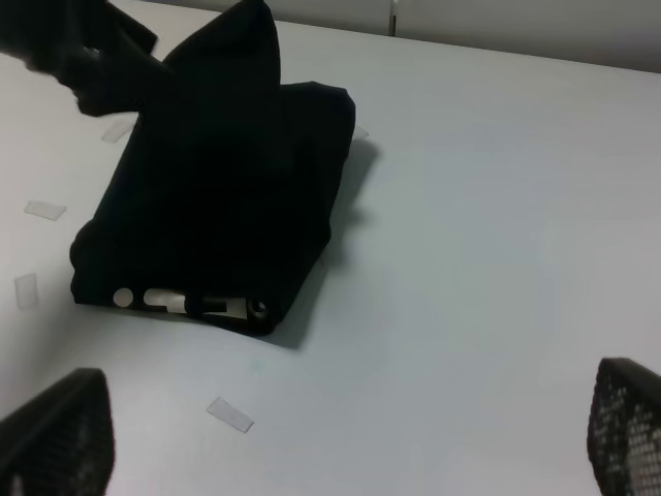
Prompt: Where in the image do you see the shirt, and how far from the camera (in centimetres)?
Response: (216, 196), 46.3 centimetres

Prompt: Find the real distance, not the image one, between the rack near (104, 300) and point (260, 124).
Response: not in the image

